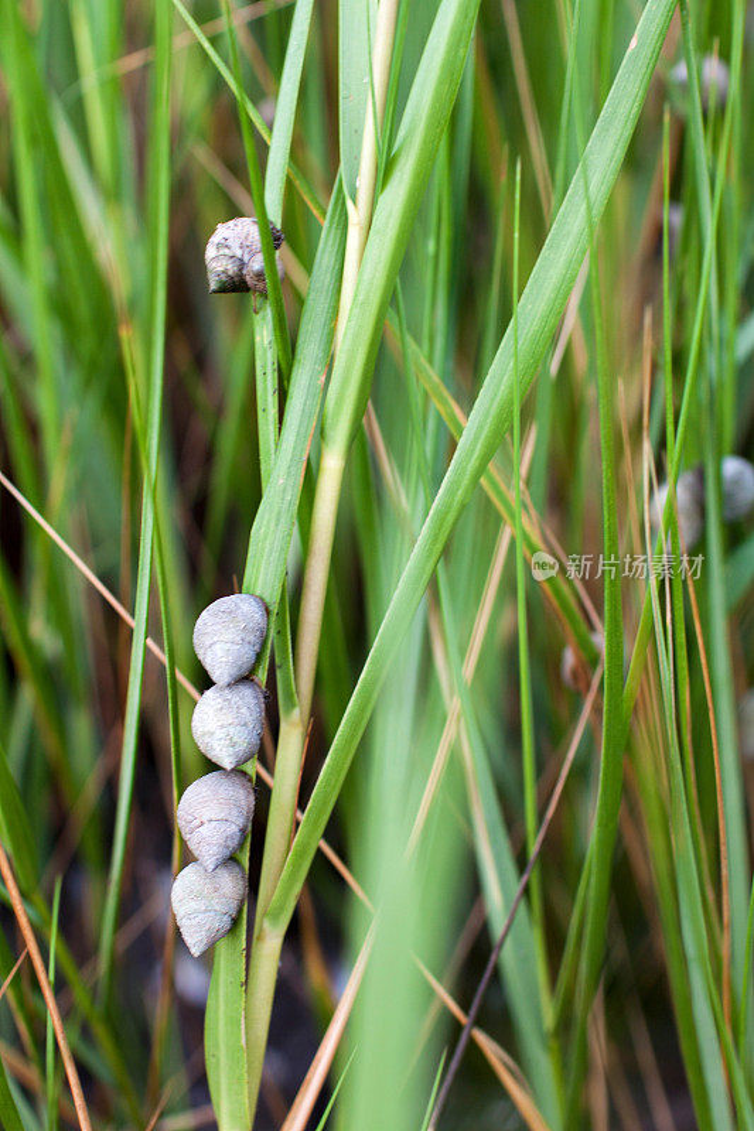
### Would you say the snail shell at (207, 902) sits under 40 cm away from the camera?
yes

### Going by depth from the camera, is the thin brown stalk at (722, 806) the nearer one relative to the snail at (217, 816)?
no

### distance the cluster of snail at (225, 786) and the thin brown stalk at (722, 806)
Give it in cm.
about 13 cm

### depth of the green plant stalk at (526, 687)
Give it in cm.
about 27 cm

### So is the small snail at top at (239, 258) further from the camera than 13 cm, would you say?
yes

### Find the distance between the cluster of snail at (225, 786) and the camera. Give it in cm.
about 25 cm

